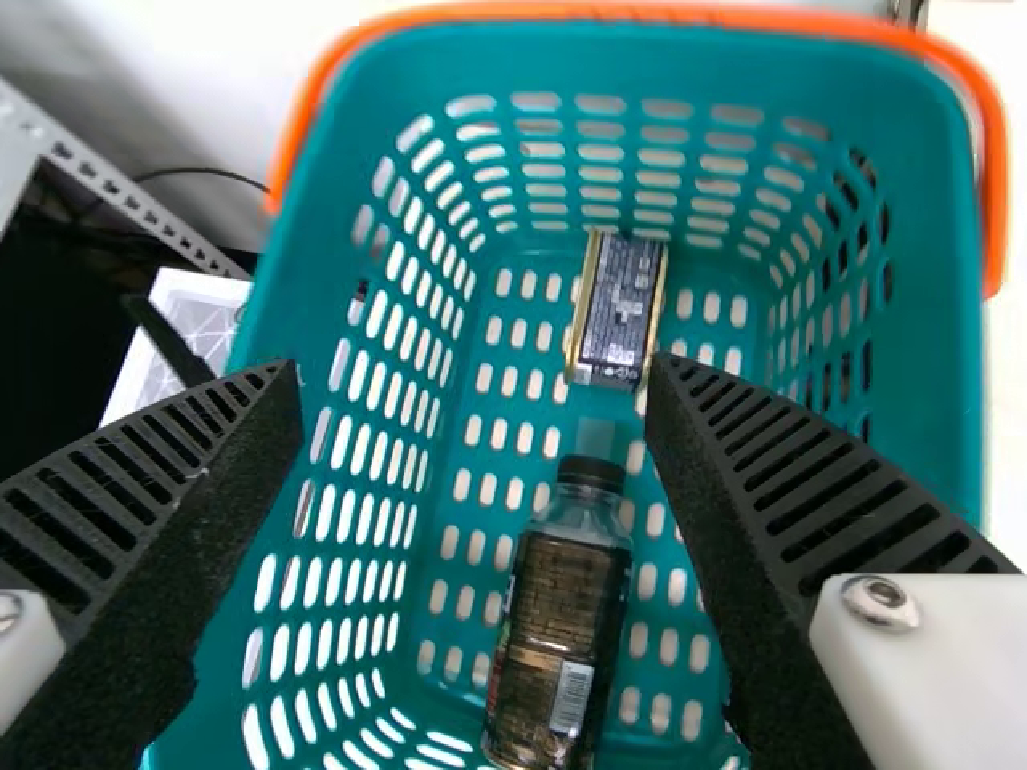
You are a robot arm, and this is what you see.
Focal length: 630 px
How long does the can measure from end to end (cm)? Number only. 9.5
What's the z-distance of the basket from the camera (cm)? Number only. 35.2
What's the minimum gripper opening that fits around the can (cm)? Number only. 5.0
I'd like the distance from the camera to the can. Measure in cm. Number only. 38.5
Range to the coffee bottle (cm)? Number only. 32.7
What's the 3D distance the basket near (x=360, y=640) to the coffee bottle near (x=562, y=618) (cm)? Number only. 11.7
